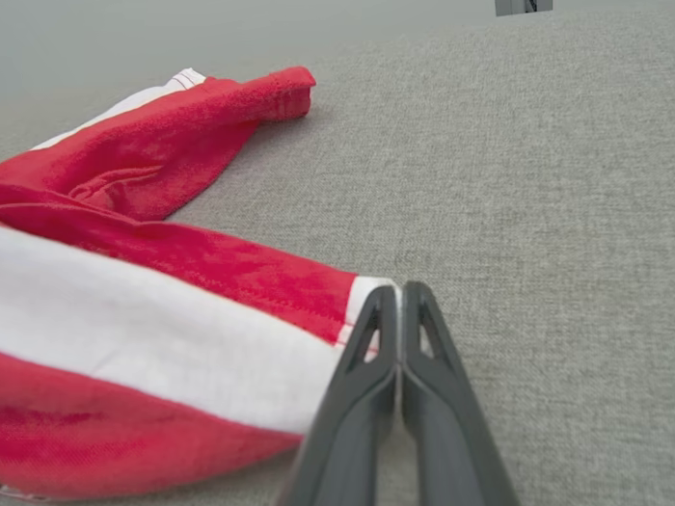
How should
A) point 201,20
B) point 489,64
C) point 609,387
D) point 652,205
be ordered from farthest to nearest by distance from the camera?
point 201,20 → point 489,64 → point 652,205 → point 609,387

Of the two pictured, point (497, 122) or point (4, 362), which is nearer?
point (4, 362)

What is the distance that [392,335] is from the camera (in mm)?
85

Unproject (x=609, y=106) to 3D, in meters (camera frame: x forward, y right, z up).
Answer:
(0.175, 0.107, 0.058)

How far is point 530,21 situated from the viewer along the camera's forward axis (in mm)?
261

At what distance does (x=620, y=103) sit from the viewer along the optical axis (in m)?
0.174

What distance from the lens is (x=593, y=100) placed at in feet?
0.596

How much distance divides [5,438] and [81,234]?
60 millimetres

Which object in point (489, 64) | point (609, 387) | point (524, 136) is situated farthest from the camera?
point (489, 64)

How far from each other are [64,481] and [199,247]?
6.8cm

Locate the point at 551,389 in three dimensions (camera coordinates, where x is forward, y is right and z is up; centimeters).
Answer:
(10.8, 5.0, -3.3)

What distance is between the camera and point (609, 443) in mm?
96

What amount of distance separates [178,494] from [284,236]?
0.087m

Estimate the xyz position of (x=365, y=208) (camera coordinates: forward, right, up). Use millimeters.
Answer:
(173, 10, 16)

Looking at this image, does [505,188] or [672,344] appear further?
[505,188]

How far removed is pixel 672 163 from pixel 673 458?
0.099 meters

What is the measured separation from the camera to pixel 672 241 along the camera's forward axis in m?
0.124

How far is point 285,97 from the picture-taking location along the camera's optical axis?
0.722 ft

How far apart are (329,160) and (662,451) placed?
0.511 ft

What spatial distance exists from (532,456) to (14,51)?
0.960 m

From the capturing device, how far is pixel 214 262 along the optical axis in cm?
14.4

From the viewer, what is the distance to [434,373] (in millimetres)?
76

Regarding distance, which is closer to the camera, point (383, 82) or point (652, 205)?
point (652, 205)
